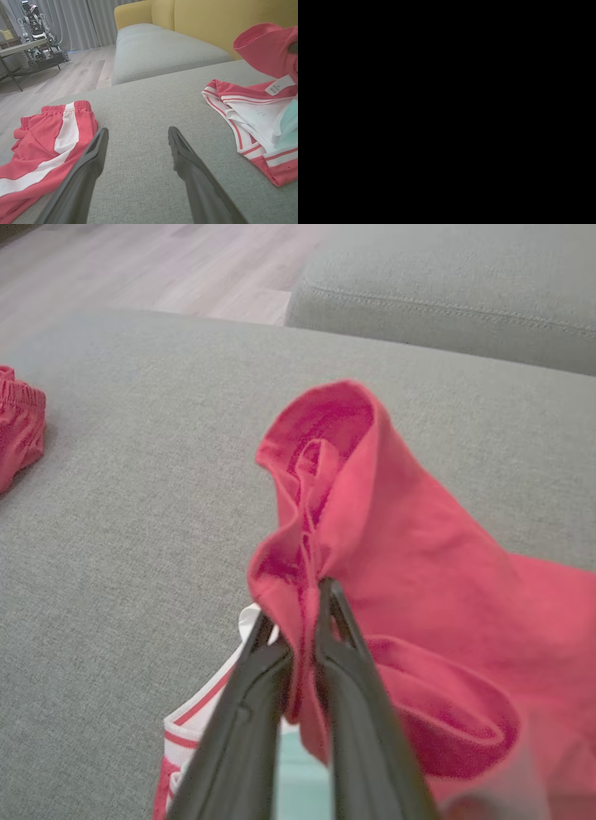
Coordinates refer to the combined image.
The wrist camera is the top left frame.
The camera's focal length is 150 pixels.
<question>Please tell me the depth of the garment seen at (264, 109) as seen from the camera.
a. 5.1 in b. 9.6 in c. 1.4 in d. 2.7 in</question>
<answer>b</answer>
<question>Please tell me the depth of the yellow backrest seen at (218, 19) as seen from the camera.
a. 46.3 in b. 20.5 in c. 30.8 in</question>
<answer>c</answer>
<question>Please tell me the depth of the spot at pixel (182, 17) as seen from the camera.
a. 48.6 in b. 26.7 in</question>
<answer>a</answer>
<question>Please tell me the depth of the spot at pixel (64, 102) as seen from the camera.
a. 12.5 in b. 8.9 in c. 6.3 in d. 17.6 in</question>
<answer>d</answer>
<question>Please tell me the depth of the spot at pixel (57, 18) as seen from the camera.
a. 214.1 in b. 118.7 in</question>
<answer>b</answer>
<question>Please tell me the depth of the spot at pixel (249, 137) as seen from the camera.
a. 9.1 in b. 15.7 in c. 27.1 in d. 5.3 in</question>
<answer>a</answer>
